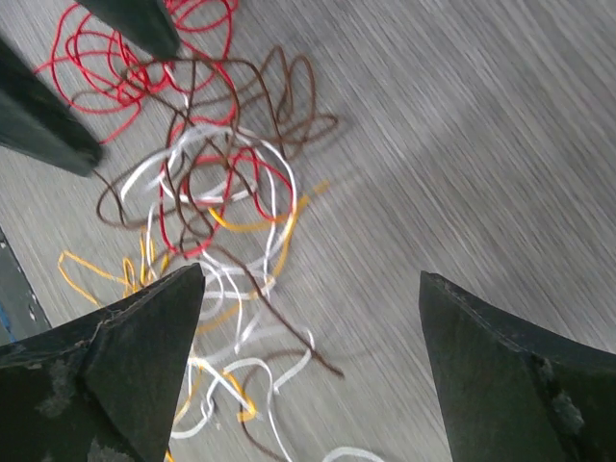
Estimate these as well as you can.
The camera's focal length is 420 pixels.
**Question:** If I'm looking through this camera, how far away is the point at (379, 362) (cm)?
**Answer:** 21.6 centimetres

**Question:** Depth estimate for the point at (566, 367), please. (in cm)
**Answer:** 6.3 centimetres

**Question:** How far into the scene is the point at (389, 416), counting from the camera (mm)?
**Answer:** 219 millimetres

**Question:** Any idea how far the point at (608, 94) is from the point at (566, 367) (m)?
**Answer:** 0.135 metres

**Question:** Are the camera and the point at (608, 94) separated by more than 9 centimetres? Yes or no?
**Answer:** yes

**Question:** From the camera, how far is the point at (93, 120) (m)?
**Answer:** 0.292 metres

